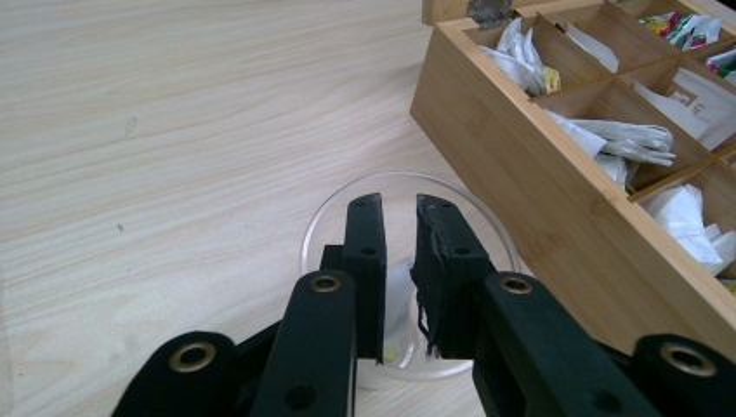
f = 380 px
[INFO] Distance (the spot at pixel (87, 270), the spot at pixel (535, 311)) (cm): 22
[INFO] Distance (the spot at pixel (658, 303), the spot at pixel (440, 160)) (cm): 15
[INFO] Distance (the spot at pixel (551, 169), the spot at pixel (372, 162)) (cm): 12
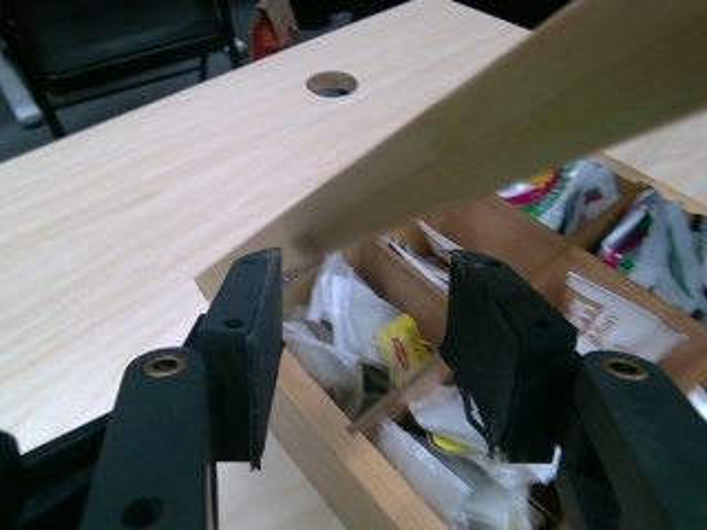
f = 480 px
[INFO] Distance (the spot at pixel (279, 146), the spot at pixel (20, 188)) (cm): 20
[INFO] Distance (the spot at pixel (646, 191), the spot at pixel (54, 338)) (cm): 34
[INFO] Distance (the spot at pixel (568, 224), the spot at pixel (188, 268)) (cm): 23
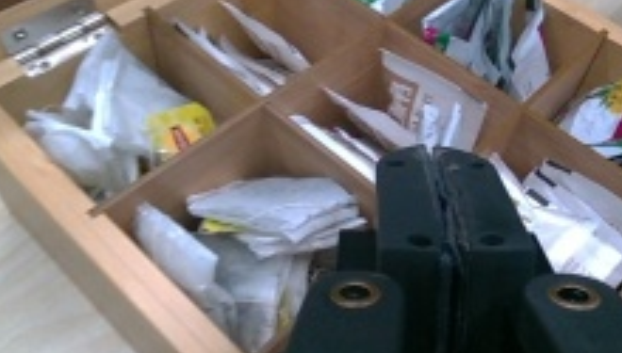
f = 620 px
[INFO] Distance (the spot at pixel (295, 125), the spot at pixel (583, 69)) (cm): 14
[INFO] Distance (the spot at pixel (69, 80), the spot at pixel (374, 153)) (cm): 12
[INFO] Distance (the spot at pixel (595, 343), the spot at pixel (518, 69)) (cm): 22
